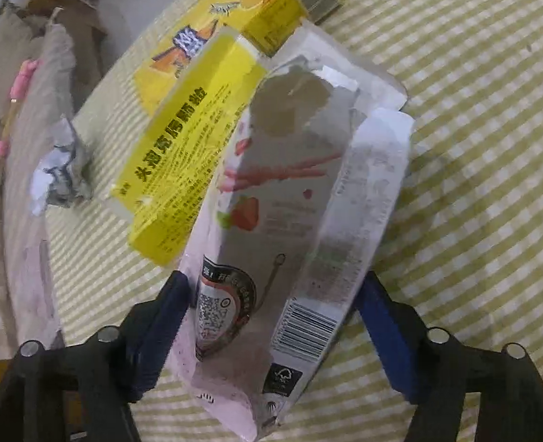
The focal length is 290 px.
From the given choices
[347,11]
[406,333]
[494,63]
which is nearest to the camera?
[406,333]

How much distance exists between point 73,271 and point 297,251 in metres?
0.267

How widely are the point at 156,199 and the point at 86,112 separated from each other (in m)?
0.230

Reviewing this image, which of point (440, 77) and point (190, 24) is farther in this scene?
point (190, 24)

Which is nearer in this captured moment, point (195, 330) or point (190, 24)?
point (195, 330)

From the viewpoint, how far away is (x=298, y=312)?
0.108m

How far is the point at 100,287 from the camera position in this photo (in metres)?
0.223

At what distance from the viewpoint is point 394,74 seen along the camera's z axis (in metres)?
0.126

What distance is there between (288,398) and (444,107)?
0.505 feet

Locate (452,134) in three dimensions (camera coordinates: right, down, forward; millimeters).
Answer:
(83, -39, 112)

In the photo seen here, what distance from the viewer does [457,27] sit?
0.356 ft

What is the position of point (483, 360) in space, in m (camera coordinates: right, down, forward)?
(0.062, 0.042, 0.063)

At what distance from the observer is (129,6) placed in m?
1.238

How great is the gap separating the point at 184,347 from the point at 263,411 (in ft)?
0.156

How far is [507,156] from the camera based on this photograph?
98mm

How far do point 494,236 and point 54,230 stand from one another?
408 millimetres

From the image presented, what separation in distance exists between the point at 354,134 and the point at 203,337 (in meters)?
0.093

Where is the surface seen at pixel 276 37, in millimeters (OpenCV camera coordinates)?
(3, -99, 137)

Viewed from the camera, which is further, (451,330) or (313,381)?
(313,381)

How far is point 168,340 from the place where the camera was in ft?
0.289

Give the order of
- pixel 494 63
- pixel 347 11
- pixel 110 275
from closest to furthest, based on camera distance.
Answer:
pixel 494 63 → pixel 347 11 → pixel 110 275

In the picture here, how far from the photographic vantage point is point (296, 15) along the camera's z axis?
0.132 meters

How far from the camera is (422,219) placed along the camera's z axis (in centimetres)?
11.7
